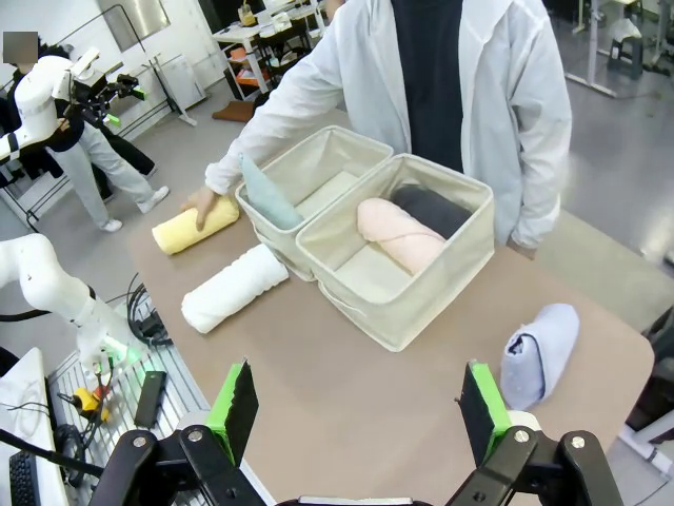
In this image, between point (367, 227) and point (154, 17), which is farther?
point (154, 17)

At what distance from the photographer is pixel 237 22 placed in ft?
9.908

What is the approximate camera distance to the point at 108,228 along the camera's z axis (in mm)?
2668

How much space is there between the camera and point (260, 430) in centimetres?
58.1

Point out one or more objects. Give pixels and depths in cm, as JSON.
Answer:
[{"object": "blue cone", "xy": [539, 357], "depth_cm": 39.8}]

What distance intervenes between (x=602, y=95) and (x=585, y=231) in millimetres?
1552

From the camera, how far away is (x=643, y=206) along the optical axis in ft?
5.440

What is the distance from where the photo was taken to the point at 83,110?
0.662 meters

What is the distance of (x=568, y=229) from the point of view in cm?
171.3

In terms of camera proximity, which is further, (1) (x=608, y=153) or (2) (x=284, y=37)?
(2) (x=284, y=37)

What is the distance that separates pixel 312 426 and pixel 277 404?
74 millimetres

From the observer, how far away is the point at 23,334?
2.216 meters

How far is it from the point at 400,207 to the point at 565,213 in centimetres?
151.6

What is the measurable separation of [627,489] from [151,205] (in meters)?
3.416

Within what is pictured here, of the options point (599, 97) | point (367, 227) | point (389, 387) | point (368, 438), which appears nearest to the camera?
point (368, 438)

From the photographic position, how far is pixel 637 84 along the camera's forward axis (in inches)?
91.22

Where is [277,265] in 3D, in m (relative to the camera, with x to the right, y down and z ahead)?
(-0.114, 0.005, 0.716)

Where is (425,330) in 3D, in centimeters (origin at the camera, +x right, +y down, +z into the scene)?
(14.6, 11.3, 62.2)
